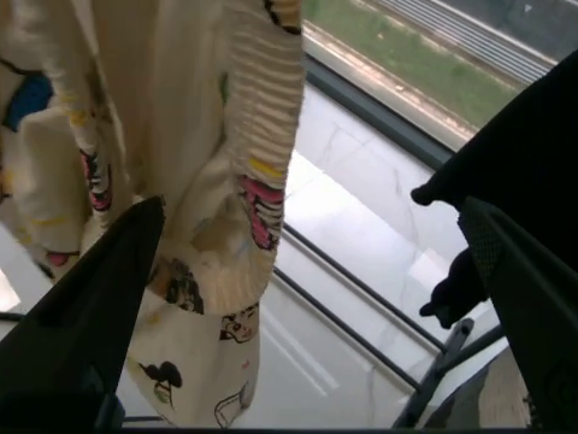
Please tell me the depth of the spot at (378, 355) as seen from the camera. [cm] Reply in plain English.
Maybe 112.8 centimetres.
what is distance of the spot at (288, 332) to the camera
[cm] Reply in plain English.
I'd estimate 114.3 centimetres.
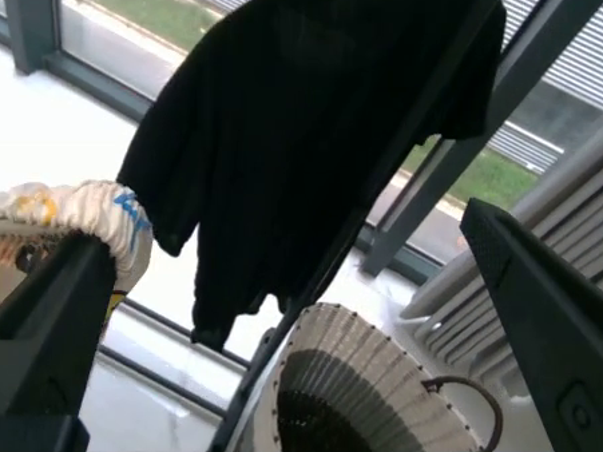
Please tell me the depth of the spot at (360, 439) as seen from the camera. [cm] Reply in plain English.
Maybe 102.9 centimetres.
what is distance of the spot at (137, 355) to the camera
[cm] Reply in plain English.
I'd estimate 112.1 centimetres.
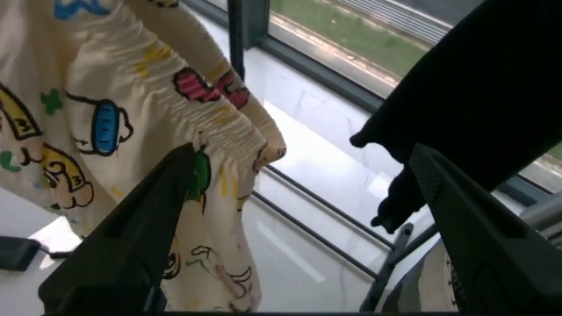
Please tell me the depth of the spot at (299, 158) as seen from the camera. [cm] Reply in plain English.
Maybe 136.8 centimetres.
what is distance of the spot at (332, 57) to the camera
[cm] Reply in plain English.
I'd estimate 159.4 centimetres.
